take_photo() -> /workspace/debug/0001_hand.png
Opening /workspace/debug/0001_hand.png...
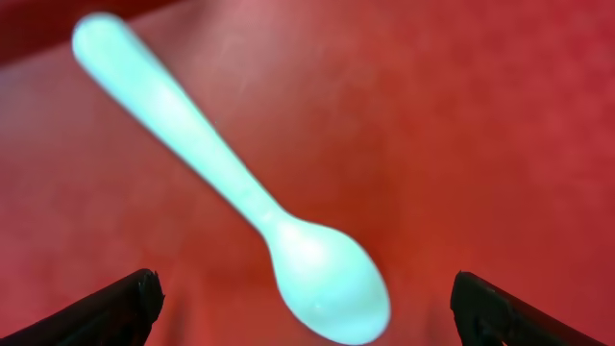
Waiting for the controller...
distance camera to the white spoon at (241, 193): 12 cm
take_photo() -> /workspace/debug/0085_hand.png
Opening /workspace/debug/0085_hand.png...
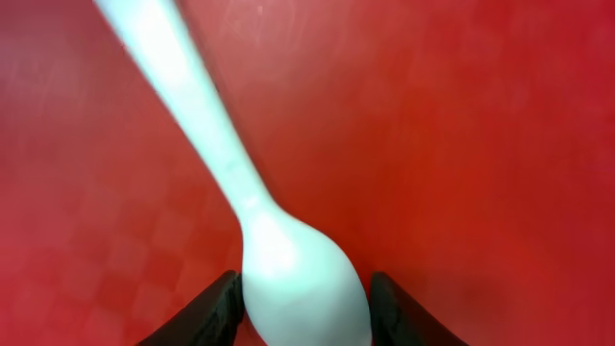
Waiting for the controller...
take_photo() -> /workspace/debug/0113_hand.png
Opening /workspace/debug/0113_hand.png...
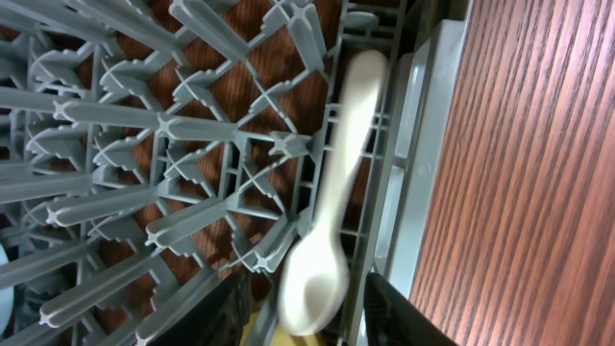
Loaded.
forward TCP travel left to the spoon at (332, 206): 10 cm
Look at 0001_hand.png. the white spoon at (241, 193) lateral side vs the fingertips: left
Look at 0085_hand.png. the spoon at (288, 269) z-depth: 9 cm
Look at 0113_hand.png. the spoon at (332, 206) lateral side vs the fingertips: right
